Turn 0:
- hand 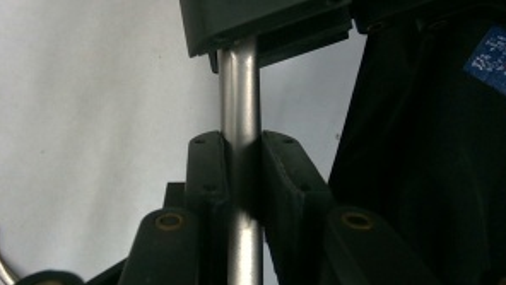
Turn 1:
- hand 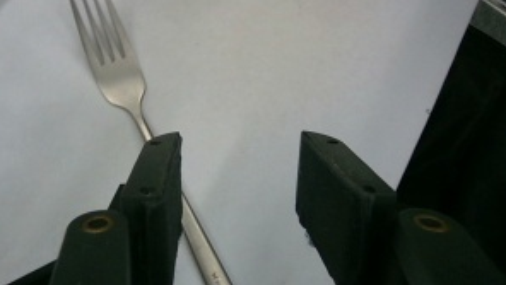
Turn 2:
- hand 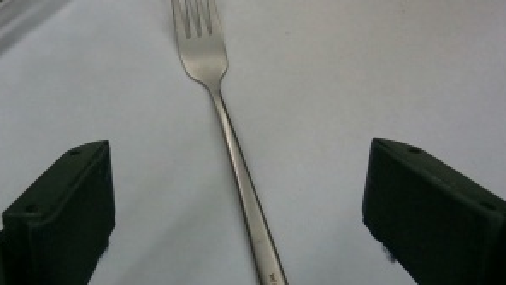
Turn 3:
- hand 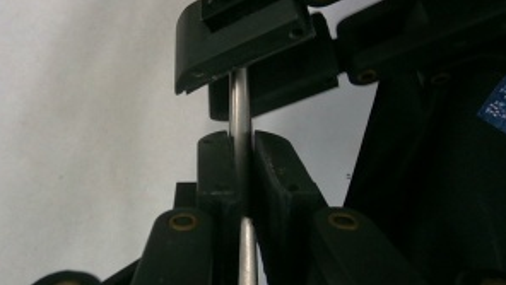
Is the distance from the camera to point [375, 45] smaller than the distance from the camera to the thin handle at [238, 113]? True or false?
False.
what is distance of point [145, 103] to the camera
18.4 centimetres.
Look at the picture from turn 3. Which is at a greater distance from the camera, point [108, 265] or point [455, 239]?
Point [455, 239].
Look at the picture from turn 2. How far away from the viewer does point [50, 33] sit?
17.7 centimetres.
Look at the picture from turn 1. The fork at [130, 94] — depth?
18.9 centimetres.
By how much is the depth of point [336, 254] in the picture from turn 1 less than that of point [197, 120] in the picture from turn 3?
10.6 centimetres.
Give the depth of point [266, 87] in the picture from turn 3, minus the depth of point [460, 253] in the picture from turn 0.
-14.1 centimetres.
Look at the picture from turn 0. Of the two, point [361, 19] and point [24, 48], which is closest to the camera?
Point [361, 19].
